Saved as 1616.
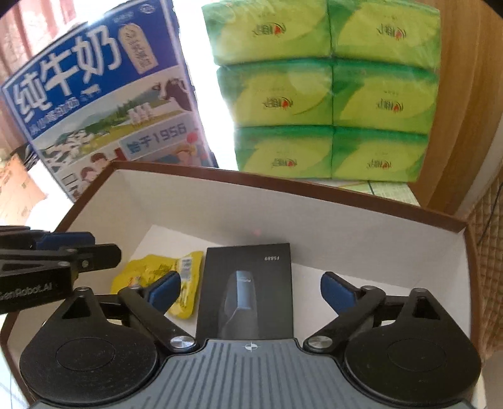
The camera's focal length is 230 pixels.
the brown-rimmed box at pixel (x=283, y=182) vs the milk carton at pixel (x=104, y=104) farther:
the milk carton
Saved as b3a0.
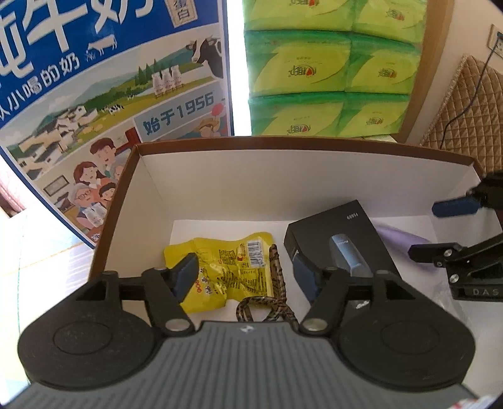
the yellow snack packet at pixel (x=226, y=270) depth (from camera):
20.9 centimeters
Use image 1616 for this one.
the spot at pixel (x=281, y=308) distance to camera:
17.6 centimeters
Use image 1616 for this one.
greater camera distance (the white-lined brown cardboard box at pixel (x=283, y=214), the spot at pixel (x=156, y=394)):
the white-lined brown cardboard box at pixel (x=283, y=214)
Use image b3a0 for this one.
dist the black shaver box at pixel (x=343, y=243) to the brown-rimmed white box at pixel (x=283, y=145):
10.0 centimeters
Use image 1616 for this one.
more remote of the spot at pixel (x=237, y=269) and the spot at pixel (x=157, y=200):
the spot at pixel (x=157, y=200)
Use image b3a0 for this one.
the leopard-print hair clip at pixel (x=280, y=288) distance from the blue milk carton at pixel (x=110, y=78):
23.1 centimeters
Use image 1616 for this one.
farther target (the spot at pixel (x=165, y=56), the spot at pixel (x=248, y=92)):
the spot at pixel (x=248, y=92)
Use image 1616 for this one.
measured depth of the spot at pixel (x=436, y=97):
18.2 centimeters
